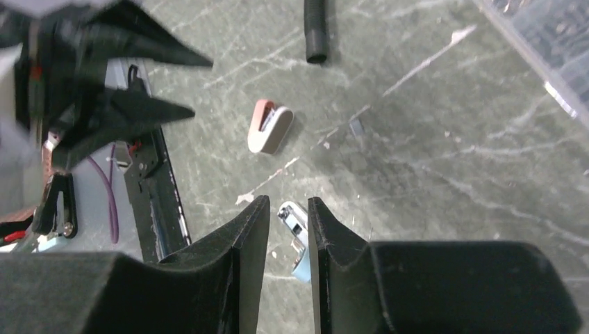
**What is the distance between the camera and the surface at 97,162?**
63.7 centimeters

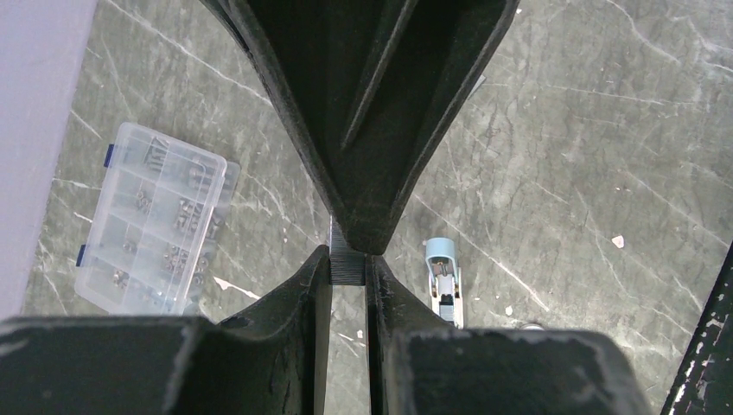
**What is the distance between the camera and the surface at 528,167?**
32.8 centimeters

